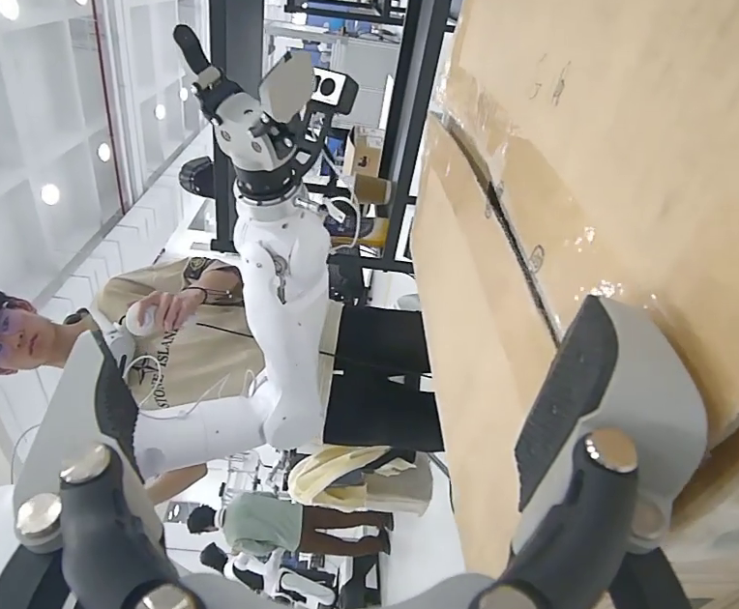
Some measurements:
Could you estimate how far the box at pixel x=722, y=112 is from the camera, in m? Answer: 0.088 m
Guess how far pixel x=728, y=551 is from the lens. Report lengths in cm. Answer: 10.4 cm
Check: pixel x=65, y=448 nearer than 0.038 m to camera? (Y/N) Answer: N
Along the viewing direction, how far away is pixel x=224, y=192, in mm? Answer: 823 mm
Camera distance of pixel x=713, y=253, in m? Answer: 0.087 m
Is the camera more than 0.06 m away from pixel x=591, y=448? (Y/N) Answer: Y
